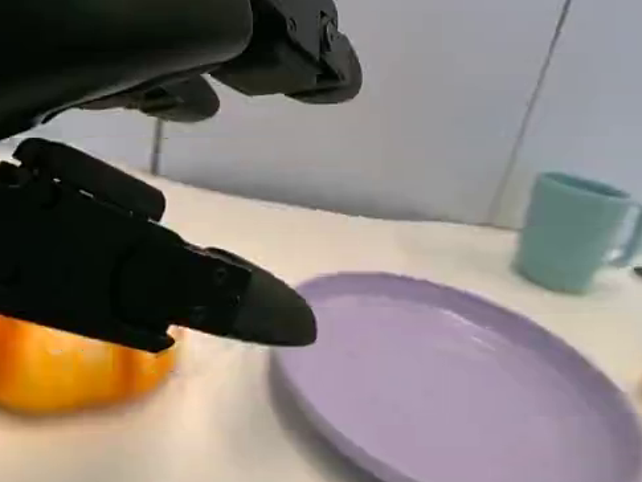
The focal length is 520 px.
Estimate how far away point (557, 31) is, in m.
0.53
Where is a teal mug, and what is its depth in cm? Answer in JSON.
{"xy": [571, 232], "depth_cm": 45.1}
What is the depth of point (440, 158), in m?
0.58
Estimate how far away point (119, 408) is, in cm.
24.8
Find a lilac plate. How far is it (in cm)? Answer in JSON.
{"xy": [465, 392], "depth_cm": 29.8}
